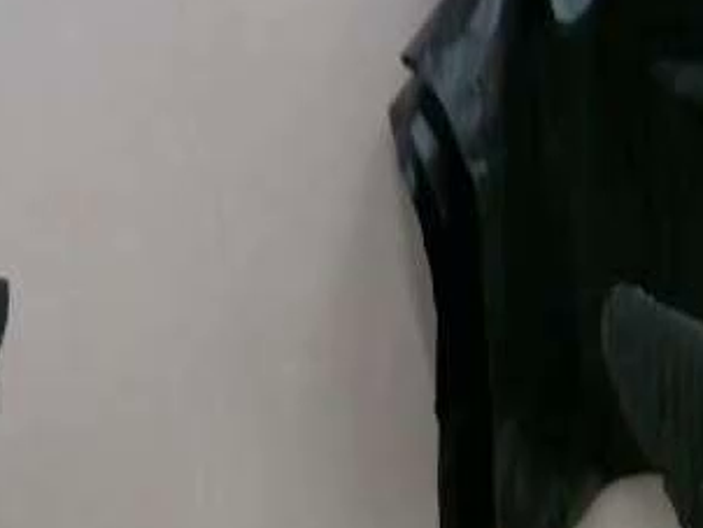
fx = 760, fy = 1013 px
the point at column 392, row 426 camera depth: 62.8 cm.
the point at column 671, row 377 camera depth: 11.5 cm.
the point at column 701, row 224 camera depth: 58.4 cm.
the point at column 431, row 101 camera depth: 50.7 cm.
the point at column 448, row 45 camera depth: 51.3 cm.
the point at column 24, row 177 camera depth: 55.1 cm.
